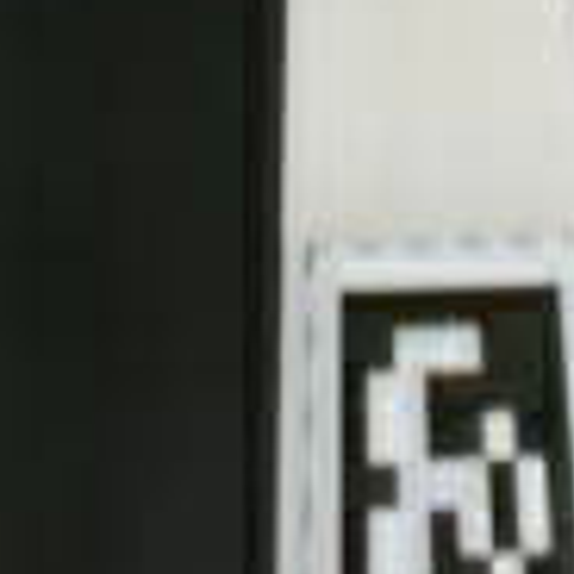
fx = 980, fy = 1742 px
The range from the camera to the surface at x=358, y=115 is 0.10 m.
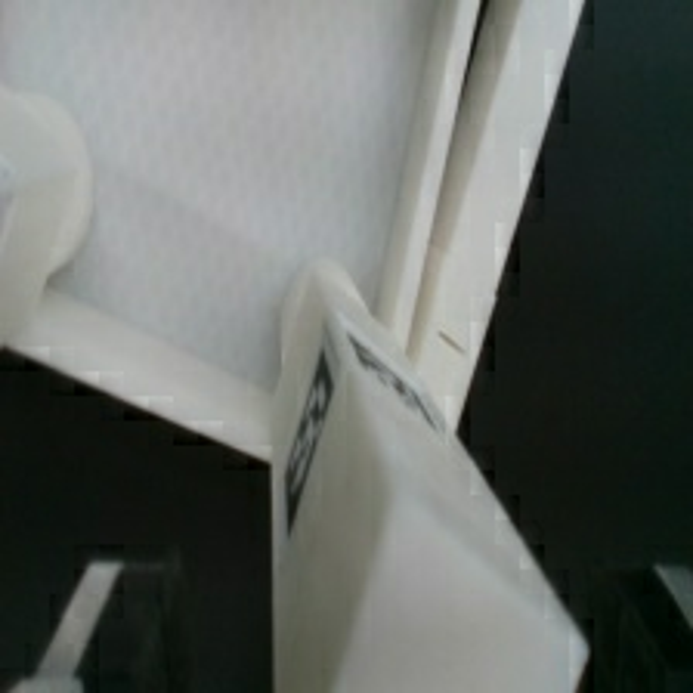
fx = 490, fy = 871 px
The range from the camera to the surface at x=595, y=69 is 0.20 m.
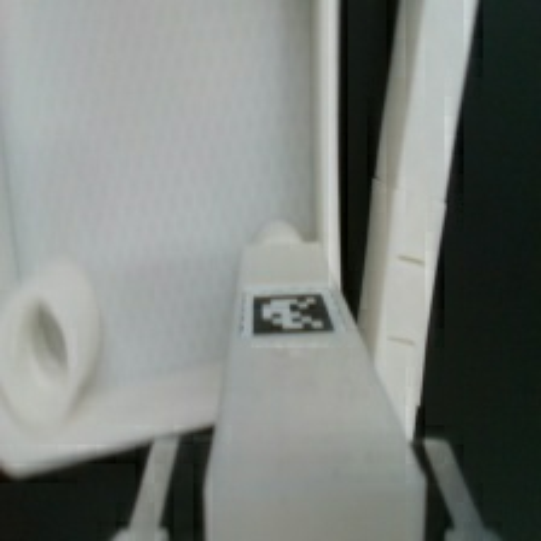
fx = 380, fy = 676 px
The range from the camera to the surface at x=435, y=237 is 0.16 m.
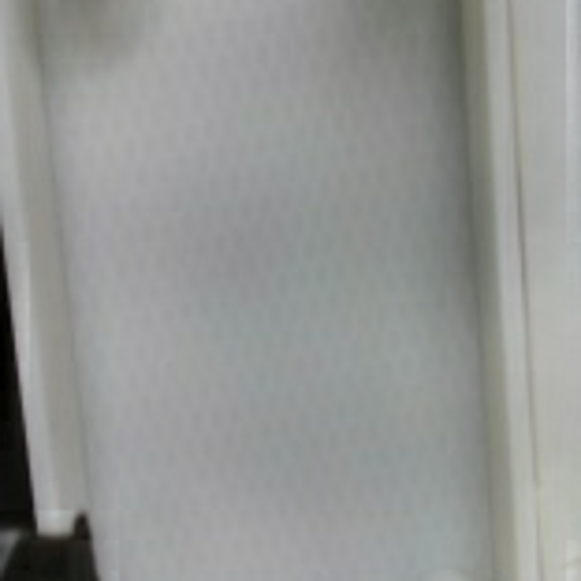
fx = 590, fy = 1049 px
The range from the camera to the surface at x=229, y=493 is 0.21 m.
